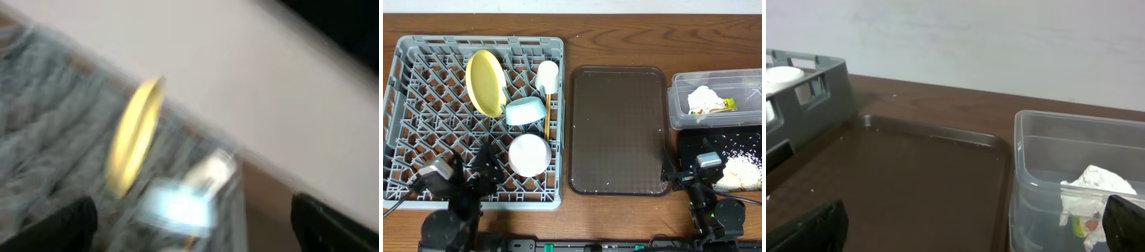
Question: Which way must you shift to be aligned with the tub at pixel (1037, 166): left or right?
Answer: From the hand's current position, the tub at pixel (1037, 166) is to the right.

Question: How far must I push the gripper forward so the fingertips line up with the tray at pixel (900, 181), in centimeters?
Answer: Only counting the approach direction, the tray at pixel (900, 181) is forward of the fingertip plane by 21 cm.

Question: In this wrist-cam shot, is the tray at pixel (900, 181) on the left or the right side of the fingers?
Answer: From the hand's current position, the tray at pixel (900, 181) is to the left.

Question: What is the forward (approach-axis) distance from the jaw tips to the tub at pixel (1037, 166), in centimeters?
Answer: Counting only the direction the gripper points, the tub at pixel (1037, 166) is ahead of the jaw tips by 22 cm.

